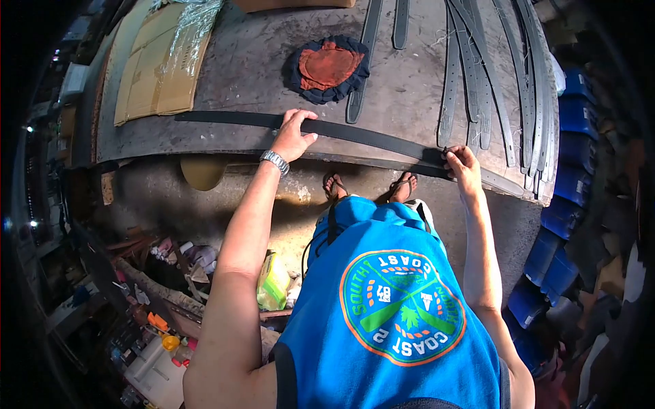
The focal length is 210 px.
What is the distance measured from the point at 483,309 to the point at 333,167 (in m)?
1.104

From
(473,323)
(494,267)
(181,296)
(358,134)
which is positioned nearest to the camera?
(473,323)

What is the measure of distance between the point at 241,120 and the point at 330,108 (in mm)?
243

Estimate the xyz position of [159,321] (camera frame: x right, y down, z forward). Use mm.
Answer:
(-1210, 754, 943)

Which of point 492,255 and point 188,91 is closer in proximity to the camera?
point 492,255

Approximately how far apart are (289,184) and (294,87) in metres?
0.940

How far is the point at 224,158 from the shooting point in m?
0.760

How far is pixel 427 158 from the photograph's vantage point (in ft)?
1.414

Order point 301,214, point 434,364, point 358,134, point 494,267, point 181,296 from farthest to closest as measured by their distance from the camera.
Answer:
point 301,214 > point 181,296 > point 358,134 > point 494,267 > point 434,364

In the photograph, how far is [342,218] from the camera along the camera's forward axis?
523mm

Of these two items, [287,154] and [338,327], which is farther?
[287,154]

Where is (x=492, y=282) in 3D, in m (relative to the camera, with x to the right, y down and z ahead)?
(0.306, 0.130, 0.295)

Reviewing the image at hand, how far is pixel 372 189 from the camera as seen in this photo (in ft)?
4.138

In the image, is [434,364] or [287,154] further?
[287,154]

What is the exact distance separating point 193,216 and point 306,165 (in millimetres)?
1194

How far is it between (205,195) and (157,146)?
954mm

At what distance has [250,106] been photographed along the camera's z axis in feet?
1.546

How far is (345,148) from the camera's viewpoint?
462 mm

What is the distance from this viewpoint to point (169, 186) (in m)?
1.532

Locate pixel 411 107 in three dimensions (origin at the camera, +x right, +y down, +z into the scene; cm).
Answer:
(18.2, -24.2, 40.8)

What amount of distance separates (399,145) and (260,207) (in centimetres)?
32.4

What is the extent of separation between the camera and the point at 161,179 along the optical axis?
1.520 meters

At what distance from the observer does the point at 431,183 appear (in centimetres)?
119.2
